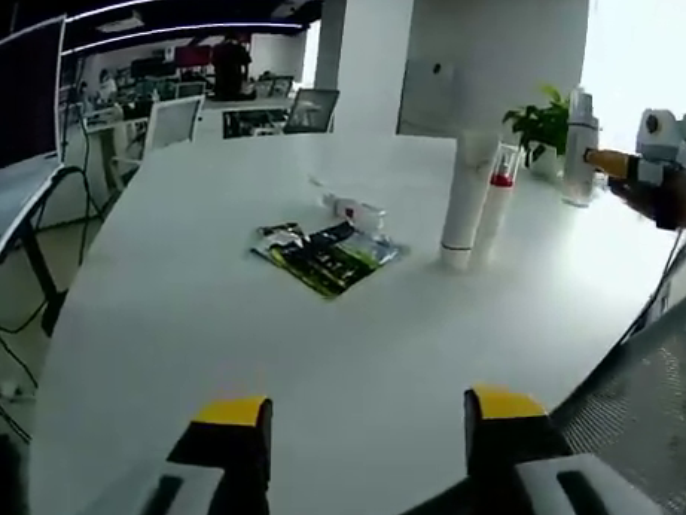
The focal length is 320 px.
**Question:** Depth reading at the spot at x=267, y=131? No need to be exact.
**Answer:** 225 cm

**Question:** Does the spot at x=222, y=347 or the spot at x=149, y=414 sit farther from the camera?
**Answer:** the spot at x=222, y=347

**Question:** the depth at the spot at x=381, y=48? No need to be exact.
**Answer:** 257 cm

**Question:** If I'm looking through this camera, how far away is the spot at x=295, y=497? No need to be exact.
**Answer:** 16 cm

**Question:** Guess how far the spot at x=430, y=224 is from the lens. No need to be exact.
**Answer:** 51 cm

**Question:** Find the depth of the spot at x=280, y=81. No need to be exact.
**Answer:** 337 cm

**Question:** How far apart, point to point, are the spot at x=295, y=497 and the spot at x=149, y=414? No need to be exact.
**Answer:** 13 cm

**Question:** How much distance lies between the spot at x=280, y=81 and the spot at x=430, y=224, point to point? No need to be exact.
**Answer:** 366 cm

